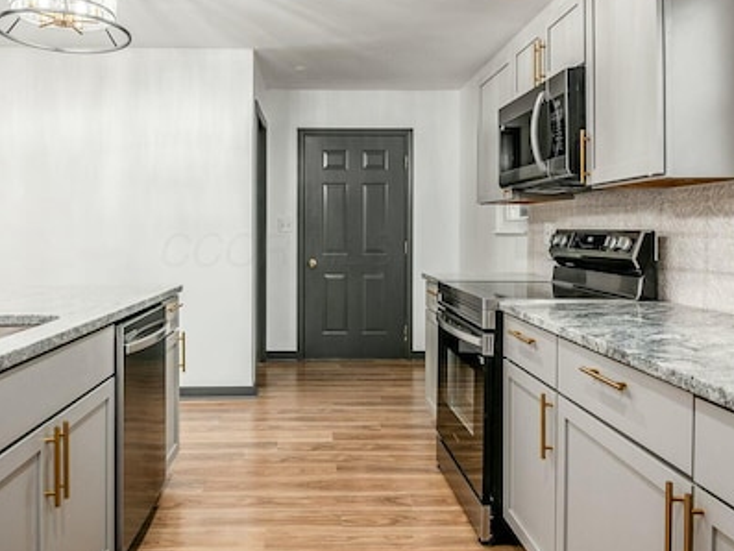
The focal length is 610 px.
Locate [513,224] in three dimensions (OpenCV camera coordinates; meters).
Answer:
(0.99, -0.36, 4.43)

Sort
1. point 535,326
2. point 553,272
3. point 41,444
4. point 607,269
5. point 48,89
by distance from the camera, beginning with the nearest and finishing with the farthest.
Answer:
point 41,444 < point 535,326 < point 607,269 < point 553,272 < point 48,89

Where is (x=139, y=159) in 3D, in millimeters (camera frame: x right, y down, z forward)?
(-1645, -837, 4228)

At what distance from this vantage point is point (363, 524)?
2.55 meters

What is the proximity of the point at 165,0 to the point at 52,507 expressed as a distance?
9.28 ft

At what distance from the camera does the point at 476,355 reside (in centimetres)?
251

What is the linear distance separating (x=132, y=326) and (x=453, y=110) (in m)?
4.34

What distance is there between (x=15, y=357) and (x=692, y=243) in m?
2.23

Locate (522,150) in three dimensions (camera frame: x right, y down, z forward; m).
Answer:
(0.73, -0.61, 3.08)

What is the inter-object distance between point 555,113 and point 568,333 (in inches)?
48.9

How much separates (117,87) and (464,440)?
3.34m

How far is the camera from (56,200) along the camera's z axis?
164 inches

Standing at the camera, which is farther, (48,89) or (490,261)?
(490,261)

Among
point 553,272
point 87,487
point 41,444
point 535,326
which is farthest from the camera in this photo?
point 553,272

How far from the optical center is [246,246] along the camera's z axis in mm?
4393

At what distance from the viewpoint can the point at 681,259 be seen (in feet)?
8.00

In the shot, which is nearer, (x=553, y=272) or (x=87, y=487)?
(x=87, y=487)

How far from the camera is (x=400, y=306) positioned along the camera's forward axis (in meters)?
5.78

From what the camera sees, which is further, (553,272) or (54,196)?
(54,196)

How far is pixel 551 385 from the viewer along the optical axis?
75.8 inches

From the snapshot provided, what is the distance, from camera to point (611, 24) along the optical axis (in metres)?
2.26

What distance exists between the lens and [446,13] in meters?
3.71

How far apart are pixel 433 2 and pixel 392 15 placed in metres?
0.29
